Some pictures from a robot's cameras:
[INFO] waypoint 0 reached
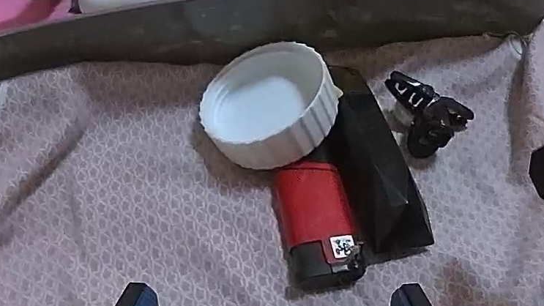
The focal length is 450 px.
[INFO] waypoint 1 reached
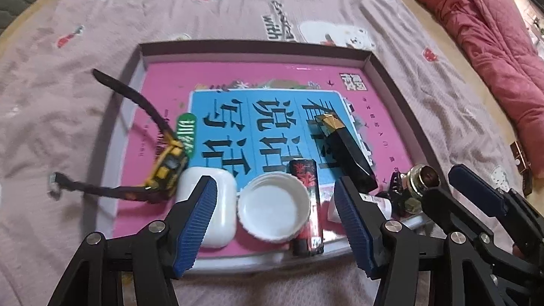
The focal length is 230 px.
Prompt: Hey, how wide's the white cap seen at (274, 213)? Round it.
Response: 2 inches.

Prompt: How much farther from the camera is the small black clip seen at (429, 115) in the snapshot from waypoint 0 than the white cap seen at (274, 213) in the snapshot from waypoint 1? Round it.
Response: 1 inch.

